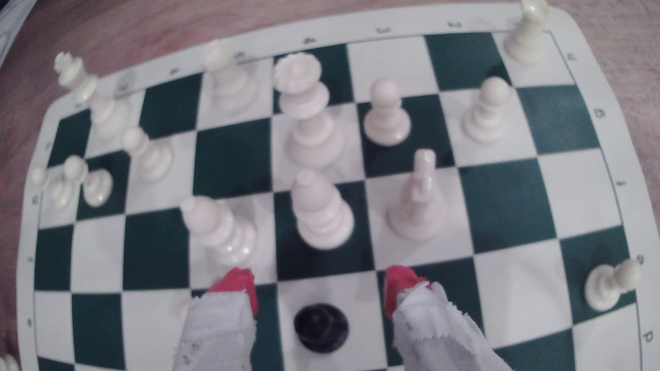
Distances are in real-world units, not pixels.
How far is pixel 514,65 located from pixel 273,157? No need to be exact. Use a full sentence.
In the real scene, pixel 514,65 and pixel 273,157 are separated by 12 centimeters, point to point.

How far does pixel 503,286 lie from the point of view of this shot? No need to be exact. Use a full sentence.
The distance between the lens and pixel 503,286 is 15 centimeters.

Pixel 133,299 or pixel 344,341: which one is nearer the camera? Use a full sentence.
Of pixel 133,299 and pixel 344,341, the one in front from the camera's view is pixel 344,341.

Work out how far pixel 273,157 is from the camera's viewpoint. No need to be exact. Use a full sentence.
The distance from the camera to pixel 273,157 is 18 centimeters.

So how far away from us is pixel 514,65 in this picture? No need to be exact. Use a full sentence.
The picture puts pixel 514,65 at a depth of 18 centimeters.

What distance separates pixel 518,88 from the camera? No need to be exact. Use a full sentence.
Judging by eye, pixel 518,88 is 18 centimeters from the camera.

Could you tell me how far apart pixel 338,38 and pixel 518,88 really are? No need to be exact. Use a full sentence.
Pixel 338,38 and pixel 518,88 are 9 centimeters apart.

